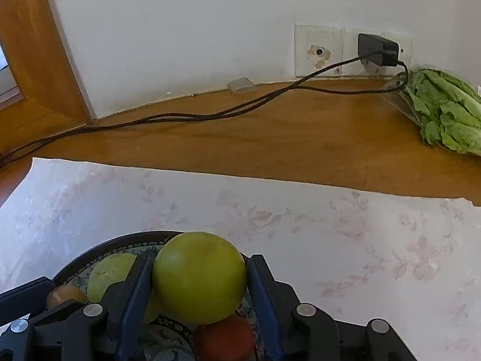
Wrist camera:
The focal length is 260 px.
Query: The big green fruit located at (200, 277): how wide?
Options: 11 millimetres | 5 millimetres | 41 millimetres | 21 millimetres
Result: 41 millimetres
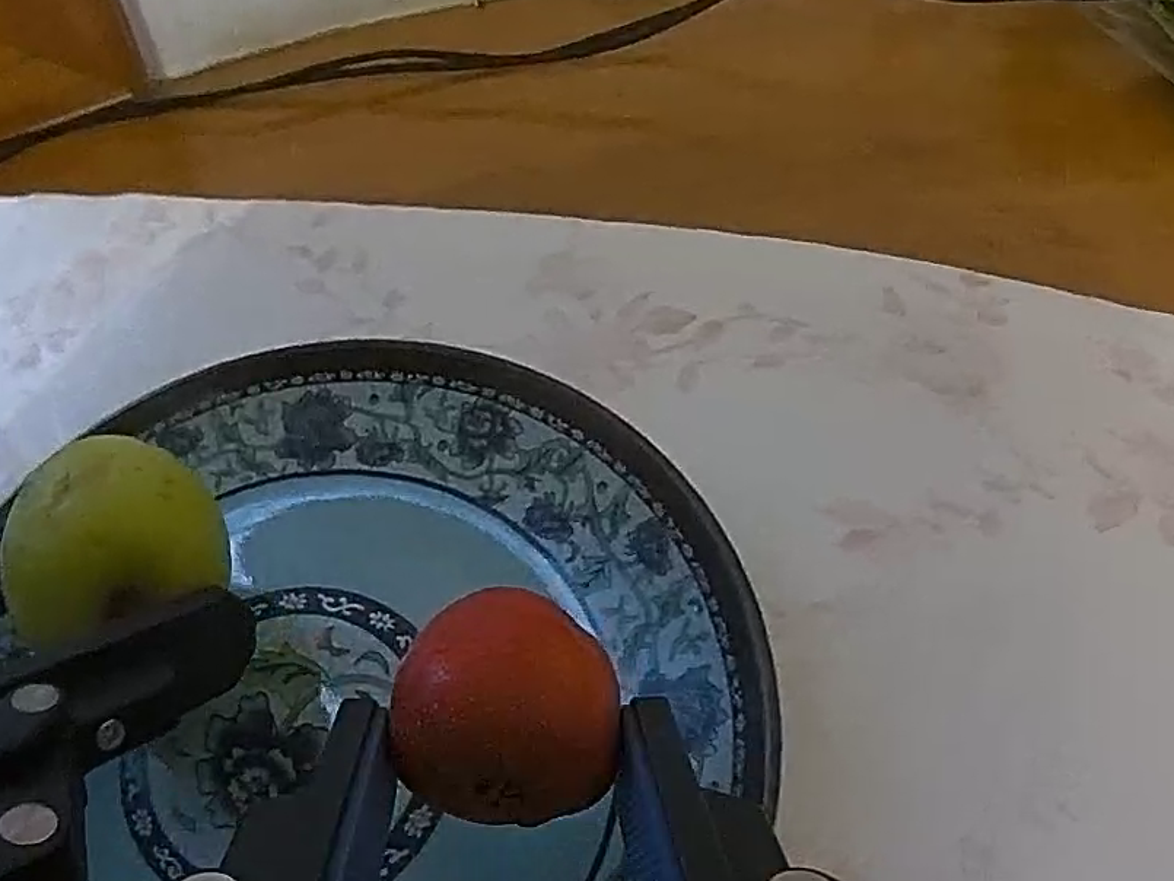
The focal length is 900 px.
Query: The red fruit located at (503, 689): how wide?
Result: 29 millimetres
